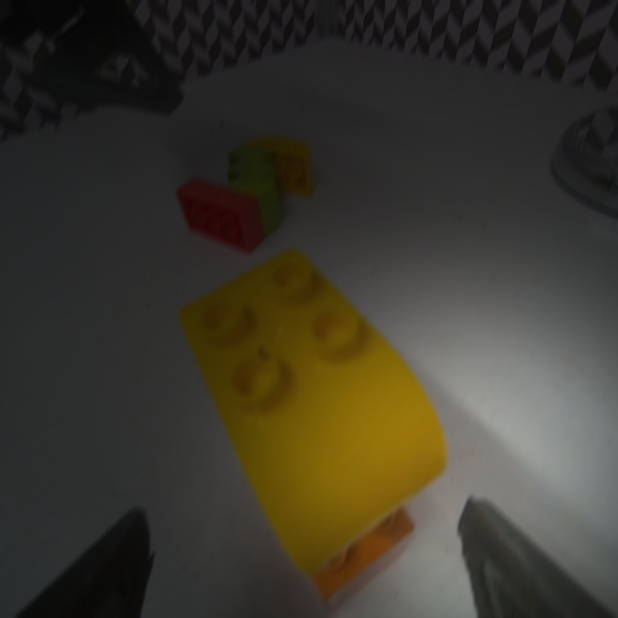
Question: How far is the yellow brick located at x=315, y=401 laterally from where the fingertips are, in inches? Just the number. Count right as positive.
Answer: +0.1

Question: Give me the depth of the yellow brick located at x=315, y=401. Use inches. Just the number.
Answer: 2.6

